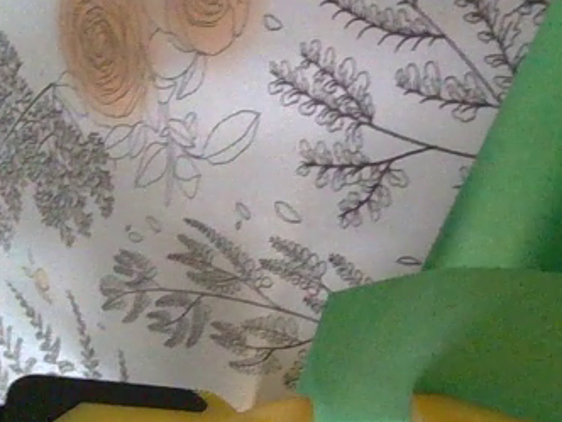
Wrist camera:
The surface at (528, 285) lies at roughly 7.8 cm from the camera.
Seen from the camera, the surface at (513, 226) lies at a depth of 9.3 cm.
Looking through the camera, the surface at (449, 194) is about 10.5 cm away.
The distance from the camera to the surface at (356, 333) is 9.6 cm.
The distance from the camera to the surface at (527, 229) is 9.1 cm.
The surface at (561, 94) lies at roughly 8.3 cm from the camera.
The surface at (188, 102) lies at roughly 14.7 cm from the camera.
